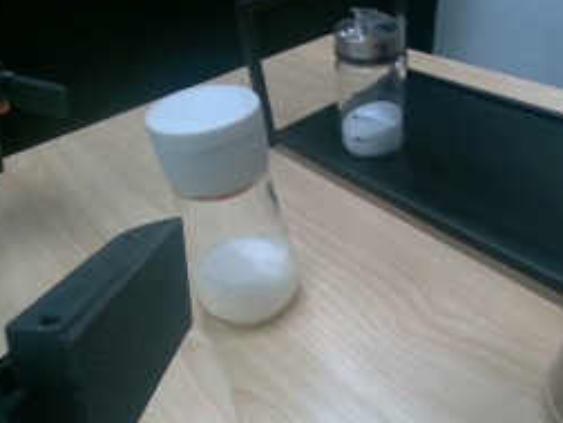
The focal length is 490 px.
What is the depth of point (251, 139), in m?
0.239
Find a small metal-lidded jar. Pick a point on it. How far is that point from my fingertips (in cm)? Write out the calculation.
Where the fingertips would meet: at (388, 246), depth ≈ 11.2 cm
Small metal-lidded jar: at (371, 83), depth ≈ 39.4 cm
Ahead = object depth - fingertip depth = 39.4 - 11.2 = 28.2 cm
Right of the fingertips ≈ 1.0 cm
Down from the fingertips ≈ -11.1 cm
Straight-line distance = √(ahead² + right² + down²) = √(28.2² + 1.0² + (-11.1)²) = 30.3 cm
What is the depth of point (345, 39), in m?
0.374
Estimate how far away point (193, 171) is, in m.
0.238
